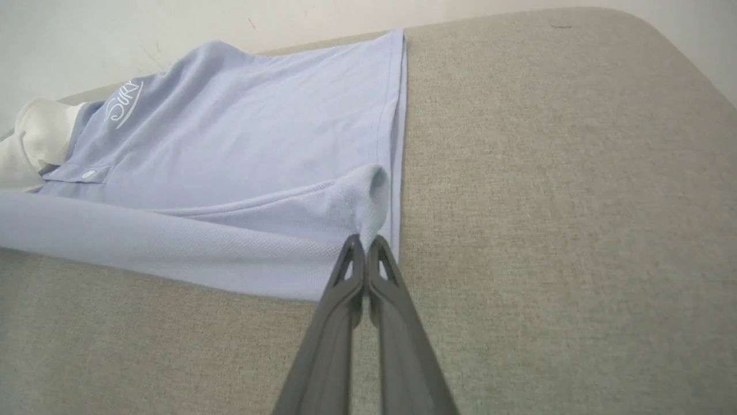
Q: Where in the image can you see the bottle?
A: no bottle in view
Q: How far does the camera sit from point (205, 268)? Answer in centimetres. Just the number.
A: 18.7
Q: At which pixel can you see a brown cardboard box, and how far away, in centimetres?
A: not in frame
